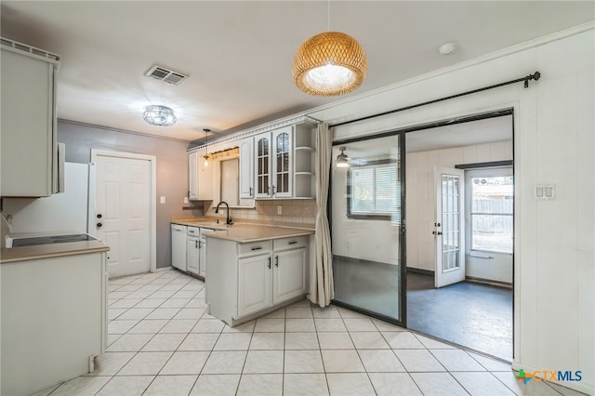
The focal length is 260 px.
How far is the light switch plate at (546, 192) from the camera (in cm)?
188.9
